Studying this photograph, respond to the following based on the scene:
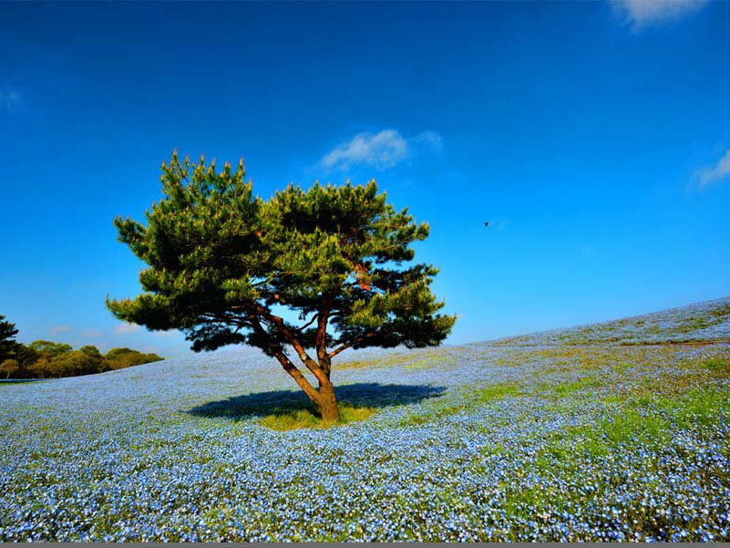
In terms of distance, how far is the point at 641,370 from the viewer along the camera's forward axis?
1753 centimetres

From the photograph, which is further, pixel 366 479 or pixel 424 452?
pixel 424 452

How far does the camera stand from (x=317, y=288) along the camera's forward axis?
35.6ft

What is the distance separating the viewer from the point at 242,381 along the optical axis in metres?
30.6

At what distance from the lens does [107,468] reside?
8.17 meters

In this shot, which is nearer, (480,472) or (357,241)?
(480,472)

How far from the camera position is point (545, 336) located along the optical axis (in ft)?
141

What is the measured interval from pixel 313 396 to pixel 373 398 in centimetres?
652

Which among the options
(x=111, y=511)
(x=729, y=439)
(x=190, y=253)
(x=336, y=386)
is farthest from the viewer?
(x=336, y=386)

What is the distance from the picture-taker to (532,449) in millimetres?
8130

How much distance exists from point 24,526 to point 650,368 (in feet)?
76.7

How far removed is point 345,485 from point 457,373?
846 inches

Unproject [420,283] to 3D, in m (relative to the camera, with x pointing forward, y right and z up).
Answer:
(12.57, 2.00, -0.33)

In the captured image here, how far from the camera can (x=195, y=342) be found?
47.4ft

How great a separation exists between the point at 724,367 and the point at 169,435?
2209cm

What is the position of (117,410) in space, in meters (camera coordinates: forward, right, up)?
(16.86, -12.57, -6.91)

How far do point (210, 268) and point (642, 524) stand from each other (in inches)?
436

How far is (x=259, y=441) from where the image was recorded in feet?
33.4

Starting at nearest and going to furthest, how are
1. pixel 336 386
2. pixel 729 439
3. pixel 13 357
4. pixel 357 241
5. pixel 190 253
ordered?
pixel 729 439 → pixel 190 253 → pixel 357 241 → pixel 336 386 → pixel 13 357

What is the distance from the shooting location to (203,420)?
13.8 meters

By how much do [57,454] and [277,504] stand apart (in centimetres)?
804

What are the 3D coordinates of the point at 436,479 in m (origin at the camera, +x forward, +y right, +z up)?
(6.84, 1.41, -4.07)
